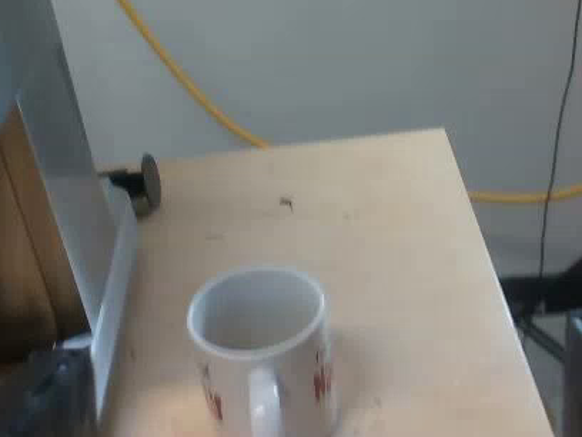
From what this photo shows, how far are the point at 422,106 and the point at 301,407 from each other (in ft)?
3.277

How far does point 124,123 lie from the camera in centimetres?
144.9

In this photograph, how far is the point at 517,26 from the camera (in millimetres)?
1355

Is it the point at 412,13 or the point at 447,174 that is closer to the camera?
the point at 447,174

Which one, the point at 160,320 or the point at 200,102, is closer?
the point at 160,320

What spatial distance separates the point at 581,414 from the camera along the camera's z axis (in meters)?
0.105

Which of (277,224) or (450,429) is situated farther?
(277,224)

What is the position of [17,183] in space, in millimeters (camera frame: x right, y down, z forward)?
(-160, -21, 515)

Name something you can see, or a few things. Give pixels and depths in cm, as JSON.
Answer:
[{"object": "white mug", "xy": [263, 366], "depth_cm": 47.7}]

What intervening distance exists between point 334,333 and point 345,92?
0.853 metres

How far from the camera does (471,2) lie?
1.334 m

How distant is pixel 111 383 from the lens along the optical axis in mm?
605

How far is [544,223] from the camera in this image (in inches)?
61.60

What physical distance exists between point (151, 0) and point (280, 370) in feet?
3.175

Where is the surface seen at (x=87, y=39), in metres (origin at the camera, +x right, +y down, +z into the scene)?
(-0.316, -0.279, 1.364)

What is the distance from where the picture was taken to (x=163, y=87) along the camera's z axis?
141.4cm

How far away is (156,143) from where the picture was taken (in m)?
1.472

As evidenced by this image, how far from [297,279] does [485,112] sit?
38.79 inches
